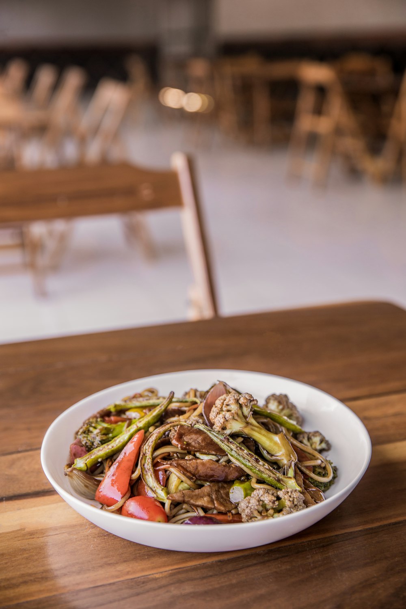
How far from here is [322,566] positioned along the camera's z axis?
43cm

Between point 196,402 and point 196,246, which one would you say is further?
point 196,246

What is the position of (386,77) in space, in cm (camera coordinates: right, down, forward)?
(149, -184, 496)

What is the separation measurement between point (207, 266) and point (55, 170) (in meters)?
0.33

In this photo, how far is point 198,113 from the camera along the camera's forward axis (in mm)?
6488

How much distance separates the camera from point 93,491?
477 mm

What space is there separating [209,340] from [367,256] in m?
2.39

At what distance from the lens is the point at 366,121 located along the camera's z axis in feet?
15.5

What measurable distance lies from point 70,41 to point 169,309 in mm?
9961

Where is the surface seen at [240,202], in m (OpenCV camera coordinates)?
(0.25, -0.67, 4.03)

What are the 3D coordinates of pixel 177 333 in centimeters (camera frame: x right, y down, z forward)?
(-3, 4, 81)

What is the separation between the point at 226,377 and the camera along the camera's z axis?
0.63 m

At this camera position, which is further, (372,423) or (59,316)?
(59,316)

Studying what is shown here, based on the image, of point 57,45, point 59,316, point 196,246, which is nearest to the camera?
point 196,246

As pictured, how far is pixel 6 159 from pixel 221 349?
2.78 metres

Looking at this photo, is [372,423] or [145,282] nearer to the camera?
[372,423]

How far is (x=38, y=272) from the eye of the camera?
8.44 ft

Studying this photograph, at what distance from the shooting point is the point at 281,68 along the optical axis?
5.54 meters

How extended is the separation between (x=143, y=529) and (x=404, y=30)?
855 cm

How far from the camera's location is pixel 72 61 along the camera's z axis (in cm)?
1077

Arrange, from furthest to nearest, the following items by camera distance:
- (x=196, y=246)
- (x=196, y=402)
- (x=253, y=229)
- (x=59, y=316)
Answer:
1. (x=253, y=229)
2. (x=59, y=316)
3. (x=196, y=246)
4. (x=196, y=402)

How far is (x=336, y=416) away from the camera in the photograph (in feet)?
1.86

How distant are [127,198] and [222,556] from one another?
0.79 meters
